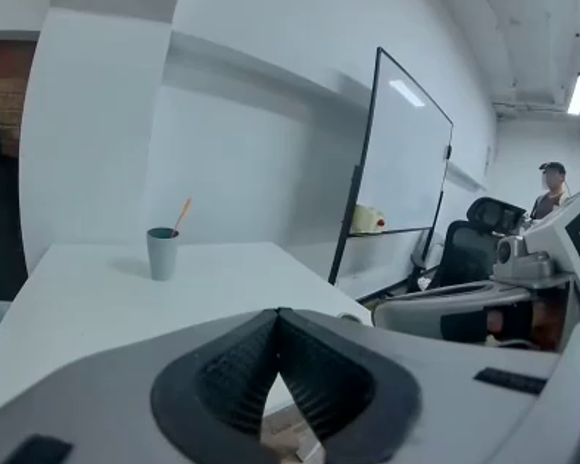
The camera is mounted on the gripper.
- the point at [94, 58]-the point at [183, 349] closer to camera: the point at [183, 349]
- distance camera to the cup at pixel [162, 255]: 0.472 m
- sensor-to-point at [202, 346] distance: 0.069 m
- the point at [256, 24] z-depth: 0.604 m
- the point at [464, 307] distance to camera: 0.114 m
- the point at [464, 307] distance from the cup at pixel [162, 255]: 0.536 m
